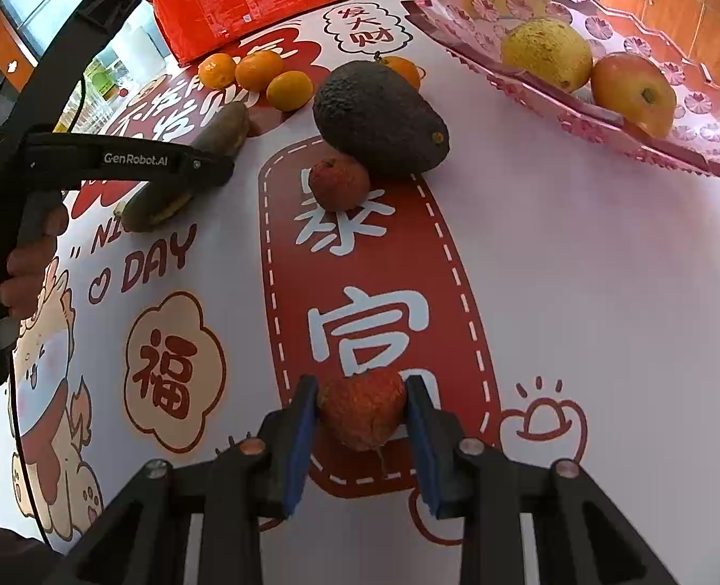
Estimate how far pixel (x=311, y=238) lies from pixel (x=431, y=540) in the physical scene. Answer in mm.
About 156 mm, straight-line.
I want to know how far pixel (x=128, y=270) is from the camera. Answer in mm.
It's 194 mm away.
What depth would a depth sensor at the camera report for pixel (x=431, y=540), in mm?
About 103 mm.
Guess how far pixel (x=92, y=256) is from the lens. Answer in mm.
The camera is 214 mm from pixel (x=92, y=256).
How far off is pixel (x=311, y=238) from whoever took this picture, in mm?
Its depth is about 171 mm.
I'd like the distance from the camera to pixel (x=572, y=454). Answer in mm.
104 mm.
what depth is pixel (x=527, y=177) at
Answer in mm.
Approximately 162 mm.
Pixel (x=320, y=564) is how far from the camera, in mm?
Around 105 mm.
